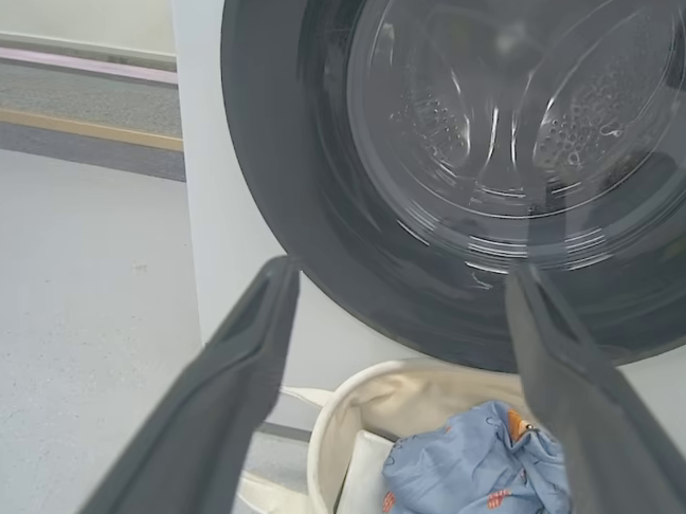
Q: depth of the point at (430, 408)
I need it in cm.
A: From the look of it, the point at (430, 408) is 56.2 centimetres from the camera.
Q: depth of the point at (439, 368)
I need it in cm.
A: From the look of it, the point at (439, 368) is 55.1 centimetres from the camera.
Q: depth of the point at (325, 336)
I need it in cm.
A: From the look of it, the point at (325, 336) is 58.7 centimetres from the camera.
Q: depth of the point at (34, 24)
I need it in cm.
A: From the look of it, the point at (34, 24) is 135.7 centimetres from the camera.
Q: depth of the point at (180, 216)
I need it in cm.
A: From the look of it, the point at (180, 216) is 115.7 centimetres from the camera.
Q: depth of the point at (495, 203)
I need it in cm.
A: From the look of it, the point at (495, 203) is 48.5 centimetres from the camera.
